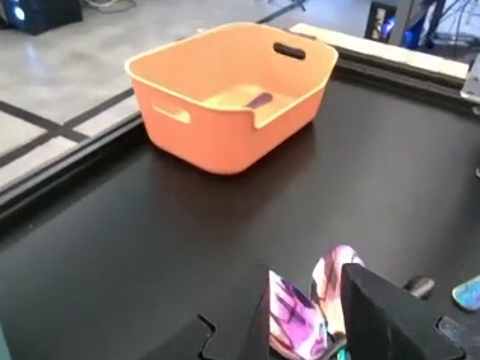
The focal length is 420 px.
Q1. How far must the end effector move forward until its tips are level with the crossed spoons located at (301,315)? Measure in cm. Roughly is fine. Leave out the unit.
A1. 12

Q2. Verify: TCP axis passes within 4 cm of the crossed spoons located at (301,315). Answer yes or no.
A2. No

